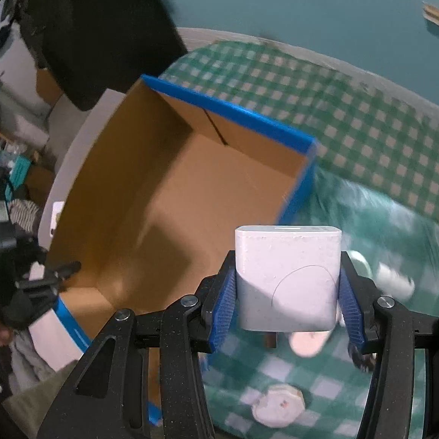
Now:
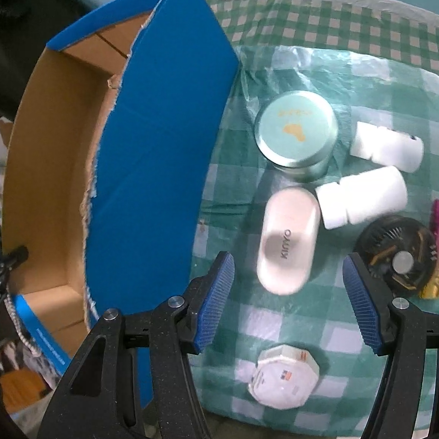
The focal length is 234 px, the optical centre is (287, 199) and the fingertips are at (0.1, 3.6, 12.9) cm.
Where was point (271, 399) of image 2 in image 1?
[266, 419]
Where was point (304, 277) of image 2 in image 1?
[318, 348]
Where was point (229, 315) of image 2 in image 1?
[251, 356]
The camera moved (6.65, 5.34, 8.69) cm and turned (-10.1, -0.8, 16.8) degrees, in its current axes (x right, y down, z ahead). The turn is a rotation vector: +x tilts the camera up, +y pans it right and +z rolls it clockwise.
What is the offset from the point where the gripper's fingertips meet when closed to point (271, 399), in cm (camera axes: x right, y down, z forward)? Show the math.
Match in image 1: (266, 419)
Lens distortion: too large to triangulate
Estimated depth ≈ 15.2 cm
Right of the camera ≈ -1.4 cm
Down from the camera ≈ 18.1 cm
Offset = (right, down, depth) - fingertips = (-1.4, 18.1, 15.2) - (0.1, 3.6, 12.9) = (-1.5, 14.5, 2.3) cm
If I closed now, would that point be between the fingertips? no
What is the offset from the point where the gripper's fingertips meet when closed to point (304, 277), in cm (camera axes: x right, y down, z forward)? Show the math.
Match in image 1: (318, 348)
Lens distortion: too large to triangulate
Estimated depth ≈ 15.2 cm
Right of the camera ≈ 1.1 cm
Down from the camera ≈ 5.3 cm
Offset = (right, down, depth) - fingertips = (1.1, 5.3, 15.2) - (0.1, 3.6, 12.9) = (1.0, 1.7, 2.3) cm
If I closed now, would that point be between the fingertips? no
